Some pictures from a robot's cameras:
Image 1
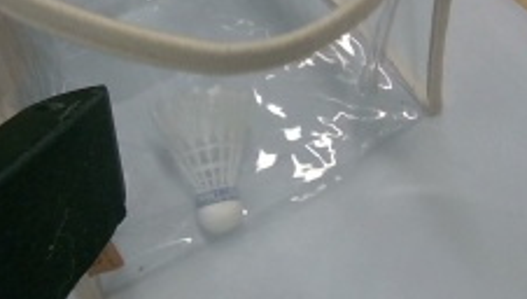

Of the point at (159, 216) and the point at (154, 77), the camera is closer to the point at (159, 216).
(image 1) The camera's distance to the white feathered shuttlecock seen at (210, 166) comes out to 33.8 cm.
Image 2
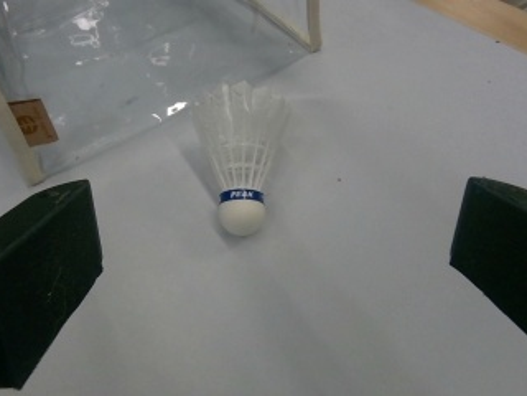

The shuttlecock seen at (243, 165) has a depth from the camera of 19.8 cm.
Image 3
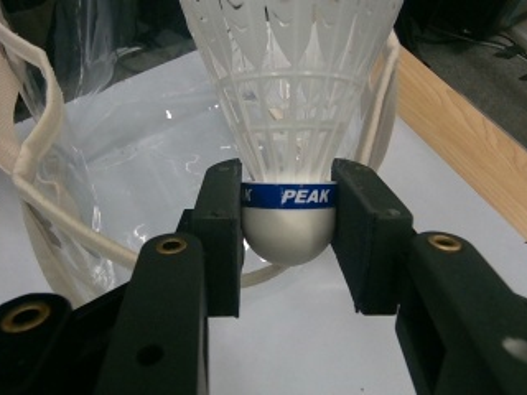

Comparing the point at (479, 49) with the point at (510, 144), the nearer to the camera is the point at (510, 144).
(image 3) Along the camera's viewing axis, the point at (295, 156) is 9.6 cm out.
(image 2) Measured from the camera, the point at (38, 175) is 23.0 cm away.
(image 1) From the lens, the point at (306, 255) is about 30.2 cm away.
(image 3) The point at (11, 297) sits 32.3 cm from the camera.
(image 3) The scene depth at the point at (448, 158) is 39.9 cm.
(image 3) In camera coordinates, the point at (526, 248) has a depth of 32.4 cm.
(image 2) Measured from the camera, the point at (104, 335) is 18.1 cm away.
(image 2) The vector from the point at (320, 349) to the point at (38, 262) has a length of 14.5 cm.
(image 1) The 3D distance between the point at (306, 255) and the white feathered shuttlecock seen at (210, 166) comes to 8.6 cm.
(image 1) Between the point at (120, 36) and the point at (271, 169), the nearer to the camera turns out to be the point at (120, 36).
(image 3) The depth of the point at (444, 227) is 33.8 cm.
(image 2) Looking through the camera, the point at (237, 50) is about 31.1 cm away.
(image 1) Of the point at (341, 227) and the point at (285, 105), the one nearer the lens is the point at (341, 227).
